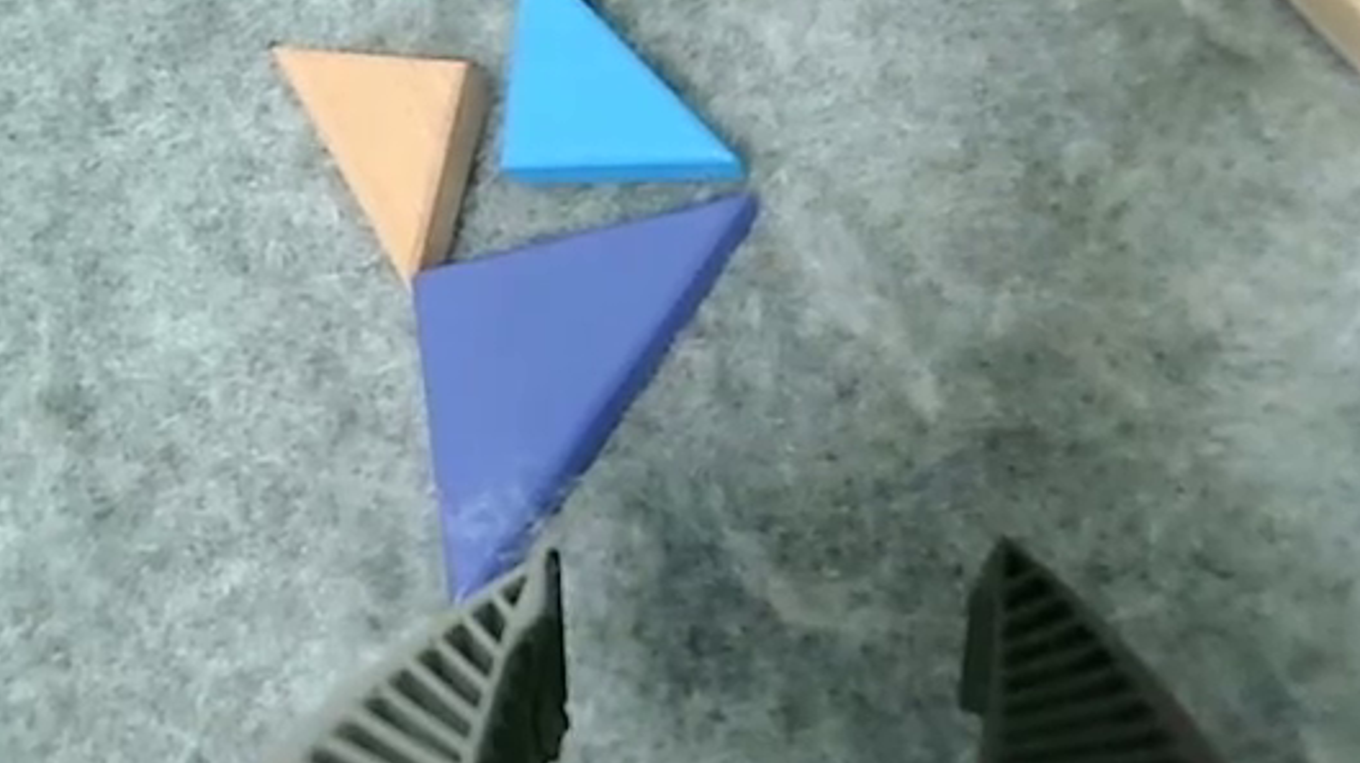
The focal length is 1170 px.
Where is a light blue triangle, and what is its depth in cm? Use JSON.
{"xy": [590, 116], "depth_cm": 14.4}
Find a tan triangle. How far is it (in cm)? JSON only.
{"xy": [397, 116], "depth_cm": 15.1}
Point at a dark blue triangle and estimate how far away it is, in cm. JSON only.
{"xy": [543, 335], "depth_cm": 13.6}
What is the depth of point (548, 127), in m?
0.14
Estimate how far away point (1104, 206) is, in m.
0.13
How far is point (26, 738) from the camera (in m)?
0.15
